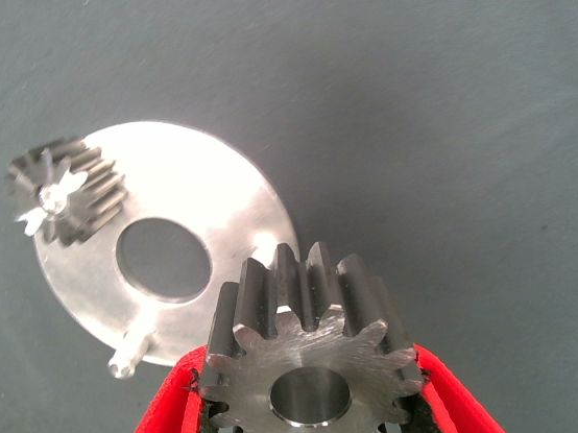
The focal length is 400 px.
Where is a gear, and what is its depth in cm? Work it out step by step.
Position in the image: (311, 365)
Endpoints: (210, 400), (396, 316)
Size in the image = √((396 − 210)² + (400 − 316)²) = 204 px
Physical size ≈ 3.8 cm
Depth = focal length × physical size ÷ size in the image = 400 × 3.8 ÷ 204 = 7.5 cm
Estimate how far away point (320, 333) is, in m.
0.069
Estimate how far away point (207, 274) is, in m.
0.207
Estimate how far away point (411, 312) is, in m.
0.206
